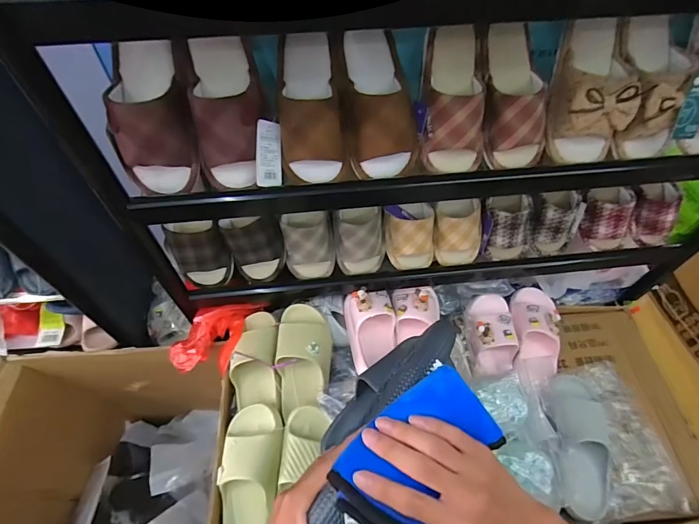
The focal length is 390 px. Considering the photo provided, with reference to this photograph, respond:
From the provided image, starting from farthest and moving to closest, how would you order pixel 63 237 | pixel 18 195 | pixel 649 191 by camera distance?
pixel 649 191, pixel 63 237, pixel 18 195

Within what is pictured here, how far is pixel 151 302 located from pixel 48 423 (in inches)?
24.28

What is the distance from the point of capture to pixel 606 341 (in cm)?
89.5

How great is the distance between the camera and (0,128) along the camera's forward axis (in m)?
0.61

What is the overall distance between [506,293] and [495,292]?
5.0 centimetres

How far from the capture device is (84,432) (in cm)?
131.2

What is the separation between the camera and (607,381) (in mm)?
842

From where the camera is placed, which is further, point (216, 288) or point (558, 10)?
point (216, 288)

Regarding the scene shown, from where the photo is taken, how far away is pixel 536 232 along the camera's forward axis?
32.31 inches

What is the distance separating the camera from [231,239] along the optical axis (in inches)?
28.88

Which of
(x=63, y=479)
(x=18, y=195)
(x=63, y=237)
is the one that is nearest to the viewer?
(x=18, y=195)

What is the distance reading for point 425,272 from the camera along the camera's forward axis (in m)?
0.85

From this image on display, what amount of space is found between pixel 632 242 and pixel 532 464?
0.53m

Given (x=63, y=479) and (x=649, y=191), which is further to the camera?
(x=63, y=479)

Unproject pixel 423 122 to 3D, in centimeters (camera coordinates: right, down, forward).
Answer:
(11.1, -20.9, 58.4)

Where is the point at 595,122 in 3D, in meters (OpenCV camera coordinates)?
(0.355, -0.200, 0.564)

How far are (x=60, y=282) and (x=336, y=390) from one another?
55.9cm

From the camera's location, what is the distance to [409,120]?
57.1 centimetres

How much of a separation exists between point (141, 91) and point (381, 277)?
54.0 cm

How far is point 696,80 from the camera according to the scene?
54.3 centimetres

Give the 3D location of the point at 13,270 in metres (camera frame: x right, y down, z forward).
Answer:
(-0.644, 0.017, 0.750)

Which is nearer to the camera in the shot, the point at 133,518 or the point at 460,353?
the point at 460,353

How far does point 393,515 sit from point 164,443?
45.89 inches
